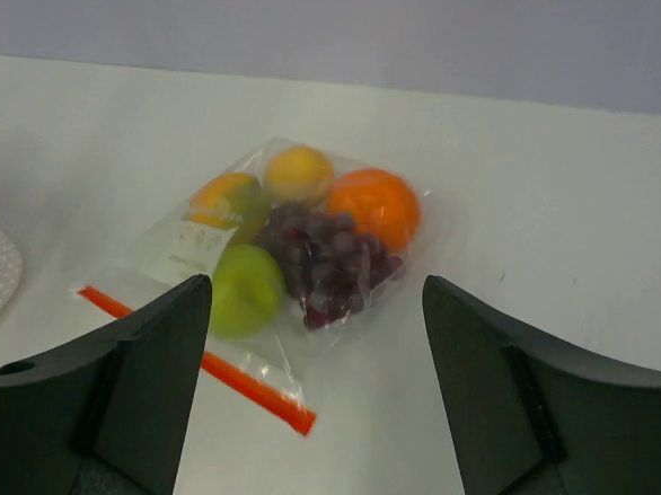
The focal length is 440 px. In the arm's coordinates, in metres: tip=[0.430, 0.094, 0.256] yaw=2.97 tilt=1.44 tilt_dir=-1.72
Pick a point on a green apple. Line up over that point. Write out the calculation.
Green apple: at (244, 289)
Spot straight below the gripper: (359, 415)
Offset right in the image ≈ -0.078 m
Offset up in the image ≈ 0.078 m
Image right, in the arm's axes = (cos(yaw), sin(yaw)) = (cos(2.97), sin(2.97)) = (-0.985, 0.171)
Image up, in the arm's axes = (-sin(yaw), cos(yaw)) = (-0.171, -0.985)
Move = offset right × image right + offset up × image up = -0.078 × (-0.985, 0.171) + 0.078 × (-0.171, -0.985) = (0.063, -0.090) m
Target = tip + move = (0.430, 0.094) + (0.063, -0.090) = (0.493, 0.004) m
Distance to move = √(0.063² + (-0.090)²) = 0.110 m
Lined up before the move (within 0.02 m)? 0.110 ≥ 0.02, so no
